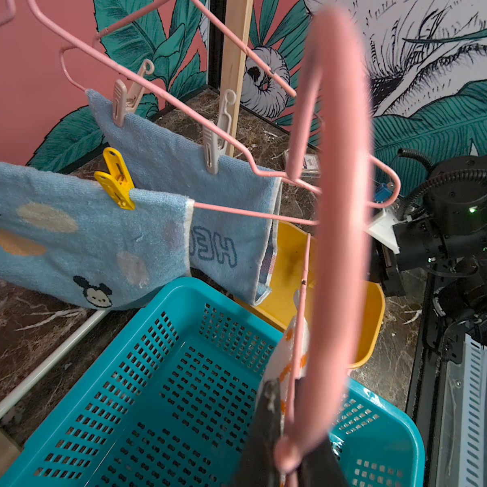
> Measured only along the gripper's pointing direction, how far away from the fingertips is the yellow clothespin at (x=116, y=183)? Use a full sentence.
To be level with the yellow clothespin at (x=116, y=183), the gripper must still advance 144 mm.
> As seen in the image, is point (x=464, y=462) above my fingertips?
No.
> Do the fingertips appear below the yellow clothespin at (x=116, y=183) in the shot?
Yes.
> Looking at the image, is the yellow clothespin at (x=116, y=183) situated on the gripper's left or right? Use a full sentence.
To center on the yellow clothespin at (x=116, y=183), the arm must translate left.
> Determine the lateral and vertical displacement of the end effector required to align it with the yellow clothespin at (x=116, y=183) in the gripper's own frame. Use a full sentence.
It's 128 mm left and 27 mm up in the gripper's frame.
